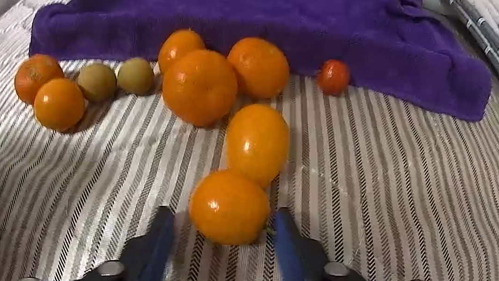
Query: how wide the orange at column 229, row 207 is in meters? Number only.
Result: 0.031
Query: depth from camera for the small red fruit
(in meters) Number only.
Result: 0.172
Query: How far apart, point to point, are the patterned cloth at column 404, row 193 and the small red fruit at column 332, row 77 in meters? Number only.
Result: 0.085
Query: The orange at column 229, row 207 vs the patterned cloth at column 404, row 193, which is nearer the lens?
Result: orange
